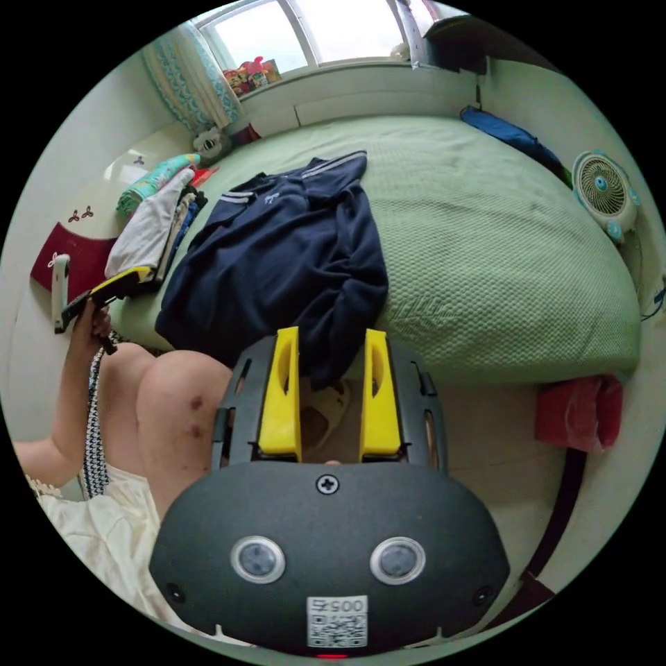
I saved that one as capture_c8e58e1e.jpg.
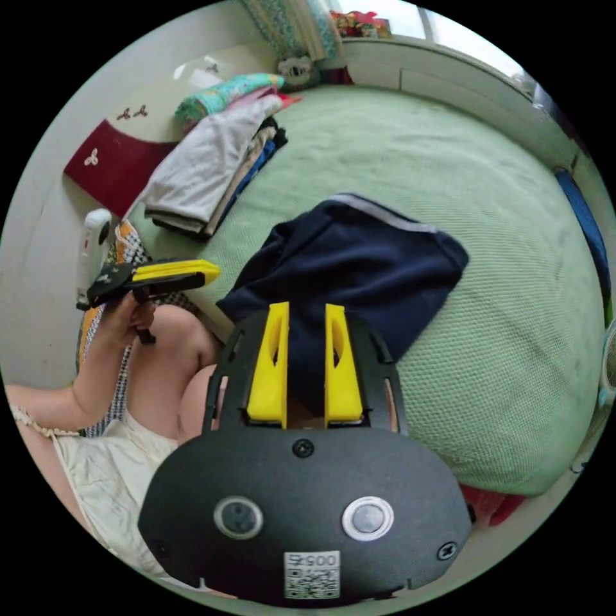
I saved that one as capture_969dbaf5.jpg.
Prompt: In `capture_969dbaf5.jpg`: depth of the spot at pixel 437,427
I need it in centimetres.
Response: Roughly 16.8 centimeters.

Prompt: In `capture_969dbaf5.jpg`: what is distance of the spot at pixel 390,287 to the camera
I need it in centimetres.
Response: Roughly 20.9 centimeters.

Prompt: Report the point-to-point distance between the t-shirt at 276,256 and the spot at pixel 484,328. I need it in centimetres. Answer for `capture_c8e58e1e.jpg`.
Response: Roughly 29.7 centimeters.

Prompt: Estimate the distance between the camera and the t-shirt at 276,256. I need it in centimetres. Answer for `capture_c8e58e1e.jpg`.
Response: Roughly 27.2 centimeters.

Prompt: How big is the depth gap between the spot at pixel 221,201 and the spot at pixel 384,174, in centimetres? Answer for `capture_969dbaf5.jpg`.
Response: Roughly 4.3 centimeters.

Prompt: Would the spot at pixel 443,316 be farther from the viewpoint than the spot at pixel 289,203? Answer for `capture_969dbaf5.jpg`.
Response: No.

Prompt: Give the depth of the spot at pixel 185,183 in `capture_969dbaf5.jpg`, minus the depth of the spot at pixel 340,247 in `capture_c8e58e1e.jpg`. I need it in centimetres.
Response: 3.7 centimeters.

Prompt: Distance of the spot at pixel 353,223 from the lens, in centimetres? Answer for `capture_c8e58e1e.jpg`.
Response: Roughly 25.0 centimeters.

